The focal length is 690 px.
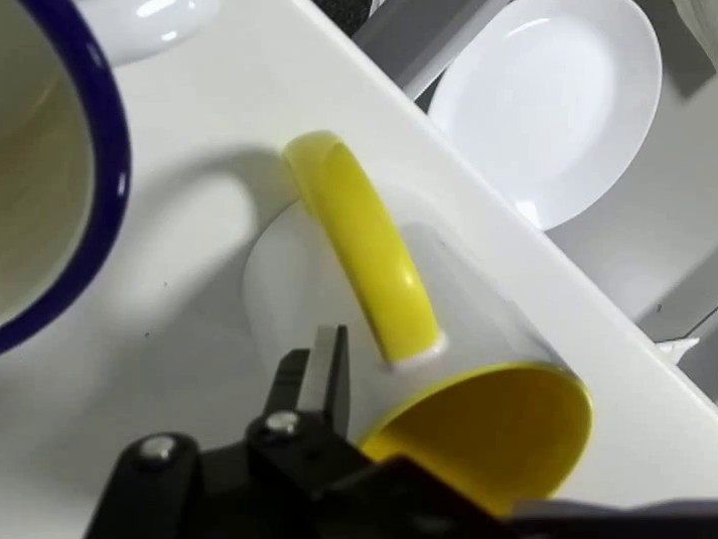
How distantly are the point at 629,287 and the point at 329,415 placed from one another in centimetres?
58.8

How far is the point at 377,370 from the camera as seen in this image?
16.4 cm

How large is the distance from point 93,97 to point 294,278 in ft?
0.34

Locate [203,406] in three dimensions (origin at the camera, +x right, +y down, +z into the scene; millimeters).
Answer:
(-60, 53, 272)

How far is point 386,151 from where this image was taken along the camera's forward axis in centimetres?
23.2

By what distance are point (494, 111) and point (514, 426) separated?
30.8cm

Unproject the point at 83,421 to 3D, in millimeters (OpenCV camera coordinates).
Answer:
(-99, 55, 256)

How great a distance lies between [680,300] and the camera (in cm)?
69.0

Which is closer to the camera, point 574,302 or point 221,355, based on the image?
point 221,355

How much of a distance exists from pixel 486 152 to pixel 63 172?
0.37 m

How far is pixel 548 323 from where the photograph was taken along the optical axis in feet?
1.03

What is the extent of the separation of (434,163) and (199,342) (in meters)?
0.11

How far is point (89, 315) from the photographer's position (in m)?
0.23

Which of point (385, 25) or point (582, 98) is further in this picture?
point (582, 98)

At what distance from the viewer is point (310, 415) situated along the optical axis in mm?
121

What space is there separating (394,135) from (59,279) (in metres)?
0.13

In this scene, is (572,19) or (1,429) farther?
(572,19)

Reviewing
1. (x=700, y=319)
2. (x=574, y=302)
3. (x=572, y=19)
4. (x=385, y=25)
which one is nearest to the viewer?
(x=574, y=302)

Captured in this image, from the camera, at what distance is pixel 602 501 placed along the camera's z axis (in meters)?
0.44

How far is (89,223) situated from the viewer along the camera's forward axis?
12.5 centimetres

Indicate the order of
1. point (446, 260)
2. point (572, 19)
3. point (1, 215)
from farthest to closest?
point (572, 19) > point (446, 260) > point (1, 215)

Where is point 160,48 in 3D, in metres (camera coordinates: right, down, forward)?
(-0.036, -0.040, 0.127)

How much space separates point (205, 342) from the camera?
25.3cm
